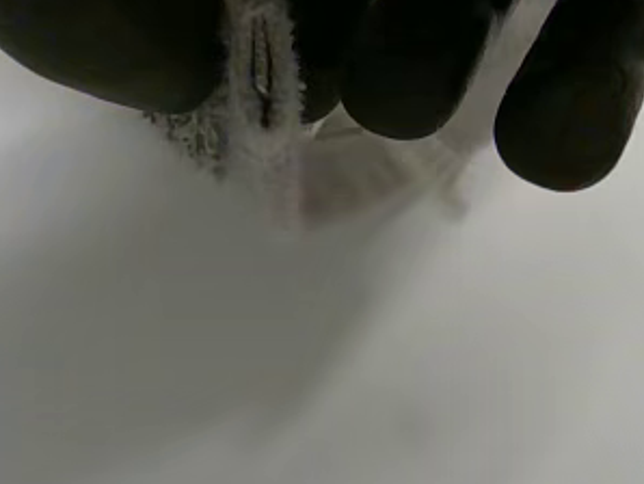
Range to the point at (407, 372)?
Somewhere near 250 mm.
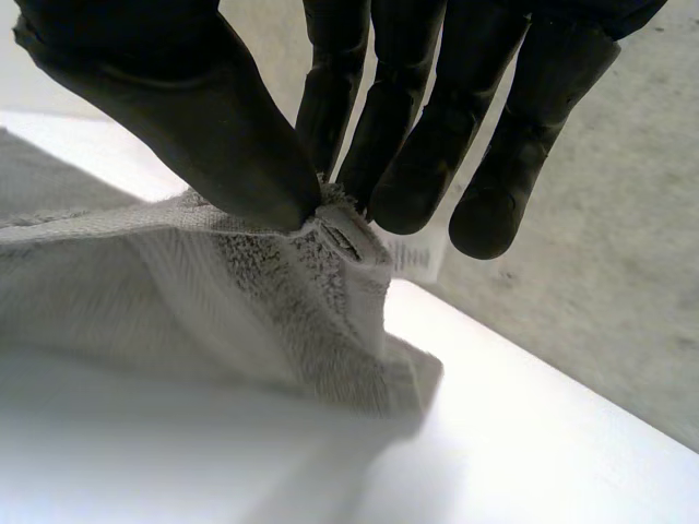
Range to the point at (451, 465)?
Somewhere near 334 mm.
